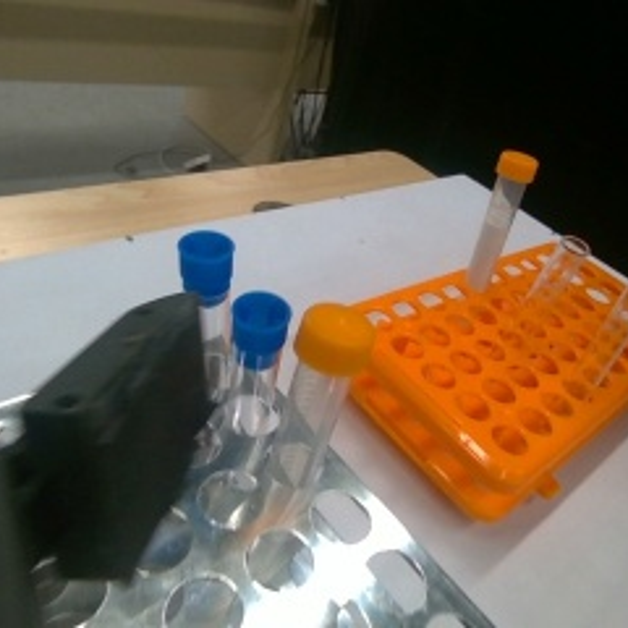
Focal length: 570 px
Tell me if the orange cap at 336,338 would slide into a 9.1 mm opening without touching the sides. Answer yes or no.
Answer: No
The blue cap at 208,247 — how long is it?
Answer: About 22 mm
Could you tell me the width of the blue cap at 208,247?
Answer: About 14 mm
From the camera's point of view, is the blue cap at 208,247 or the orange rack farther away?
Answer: The orange rack
